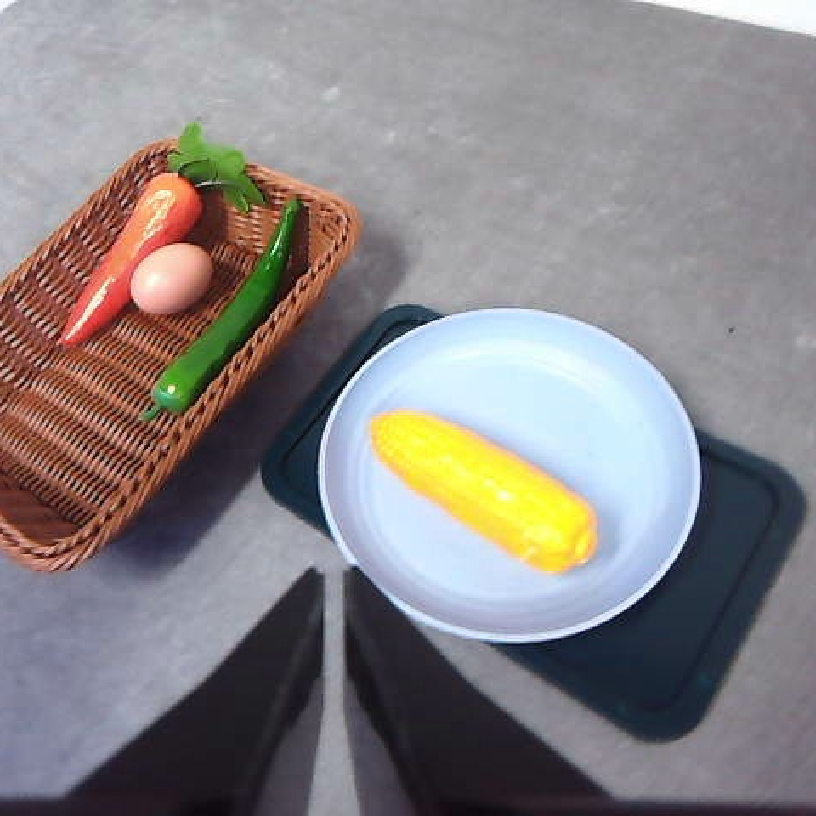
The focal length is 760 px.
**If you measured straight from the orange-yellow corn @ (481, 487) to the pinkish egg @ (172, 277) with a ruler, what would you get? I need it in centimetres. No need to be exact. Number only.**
25

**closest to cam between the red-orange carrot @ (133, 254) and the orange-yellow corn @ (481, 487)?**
orange-yellow corn

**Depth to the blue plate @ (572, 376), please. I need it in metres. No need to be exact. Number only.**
0.45

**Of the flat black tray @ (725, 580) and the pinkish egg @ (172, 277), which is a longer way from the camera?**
pinkish egg

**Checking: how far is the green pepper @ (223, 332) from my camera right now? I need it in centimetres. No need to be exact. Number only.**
49

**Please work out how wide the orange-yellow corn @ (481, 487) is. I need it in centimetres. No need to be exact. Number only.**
4

